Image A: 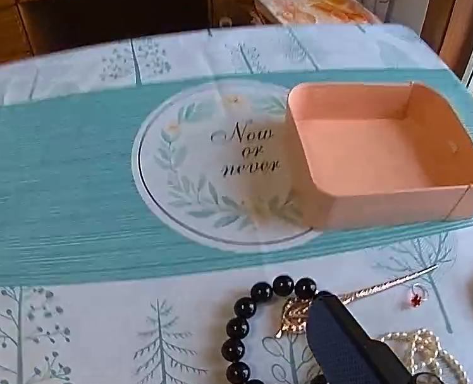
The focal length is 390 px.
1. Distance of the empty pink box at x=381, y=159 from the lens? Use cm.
About 35.8 cm.
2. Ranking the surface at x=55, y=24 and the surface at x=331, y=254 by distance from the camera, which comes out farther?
The surface at x=55, y=24 is further.
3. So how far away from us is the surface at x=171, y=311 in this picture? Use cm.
About 25.9 cm from the camera.
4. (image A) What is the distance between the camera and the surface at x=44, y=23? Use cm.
The surface at x=44, y=23 sits about 96.4 cm away.
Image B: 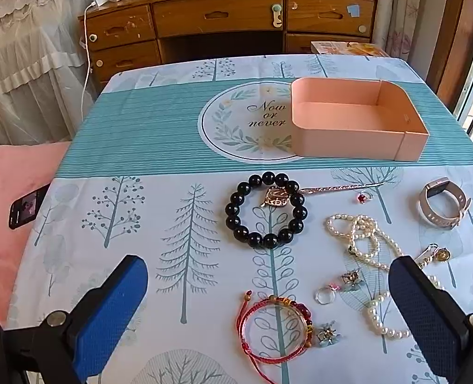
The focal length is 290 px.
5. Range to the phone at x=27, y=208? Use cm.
I'd say 53.0 cm.
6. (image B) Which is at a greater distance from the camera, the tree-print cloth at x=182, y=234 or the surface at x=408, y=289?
The tree-print cloth at x=182, y=234 is farther.
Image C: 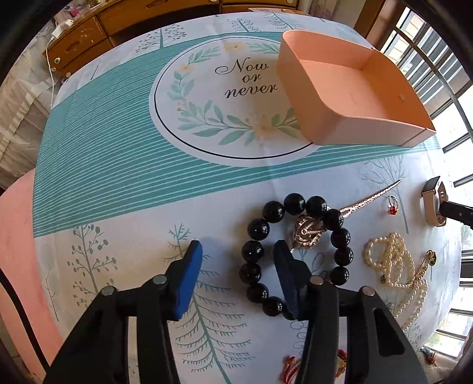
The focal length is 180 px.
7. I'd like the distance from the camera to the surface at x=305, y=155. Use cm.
Looks like 14.1 cm.
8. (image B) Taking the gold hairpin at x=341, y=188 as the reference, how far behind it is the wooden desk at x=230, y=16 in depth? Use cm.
Around 59.3 cm, I think.
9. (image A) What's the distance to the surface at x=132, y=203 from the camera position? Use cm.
About 31.3 cm.
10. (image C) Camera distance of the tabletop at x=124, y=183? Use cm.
Around 13.8 cm.
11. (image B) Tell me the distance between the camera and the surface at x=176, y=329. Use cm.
It's roughly 23.8 cm from the lens.
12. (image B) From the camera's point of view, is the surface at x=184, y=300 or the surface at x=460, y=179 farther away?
I think the surface at x=460, y=179.
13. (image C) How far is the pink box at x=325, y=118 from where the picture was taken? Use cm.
I'd estimate 10.8 cm.
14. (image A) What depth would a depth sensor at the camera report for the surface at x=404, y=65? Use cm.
Roughly 46.8 cm from the viewpoint.
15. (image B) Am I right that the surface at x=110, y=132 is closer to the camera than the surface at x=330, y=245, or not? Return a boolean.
false
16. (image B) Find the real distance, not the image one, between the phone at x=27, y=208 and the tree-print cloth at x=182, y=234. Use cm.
~48.3 cm
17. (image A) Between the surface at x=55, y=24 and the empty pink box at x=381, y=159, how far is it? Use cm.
Close to 107.5 cm.
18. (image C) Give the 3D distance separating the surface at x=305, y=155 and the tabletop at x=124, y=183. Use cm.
approx 15.7 cm
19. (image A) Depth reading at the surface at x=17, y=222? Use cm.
That's 29.1 cm.
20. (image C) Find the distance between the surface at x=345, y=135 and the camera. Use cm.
The camera is 12.5 cm from the surface at x=345, y=135.
